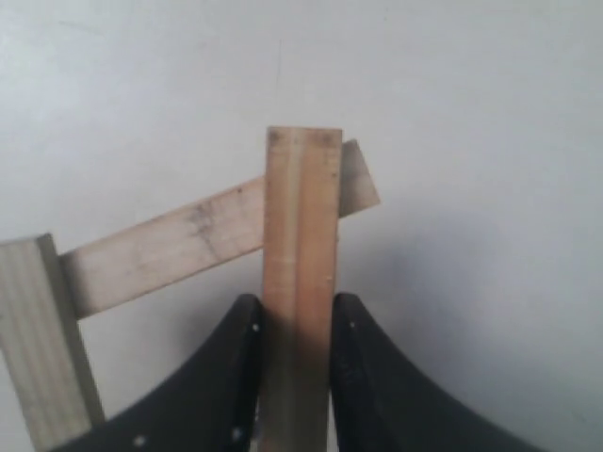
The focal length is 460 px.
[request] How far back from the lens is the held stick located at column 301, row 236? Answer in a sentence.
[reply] By my estimate, the held stick located at column 301, row 236 is 9.8 cm from the camera.
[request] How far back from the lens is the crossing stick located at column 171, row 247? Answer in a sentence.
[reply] By my estimate, the crossing stick located at column 171, row 247 is 10.5 cm from the camera.
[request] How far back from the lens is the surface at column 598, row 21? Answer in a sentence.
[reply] By my estimate, the surface at column 598, row 21 is 17.2 cm from the camera.
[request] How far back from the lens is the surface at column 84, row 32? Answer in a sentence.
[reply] By my estimate, the surface at column 84, row 32 is 18.2 cm from the camera.
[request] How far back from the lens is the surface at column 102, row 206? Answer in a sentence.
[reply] By my estimate, the surface at column 102, row 206 is 17.9 cm from the camera.
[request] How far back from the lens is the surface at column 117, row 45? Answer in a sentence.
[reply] By my estimate, the surface at column 117, row 45 is 18.1 cm from the camera.
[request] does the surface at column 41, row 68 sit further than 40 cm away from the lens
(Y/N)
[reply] N
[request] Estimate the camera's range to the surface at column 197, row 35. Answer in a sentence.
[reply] Seen from the camera, the surface at column 197, row 35 lies at a depth of 18.0 cm.
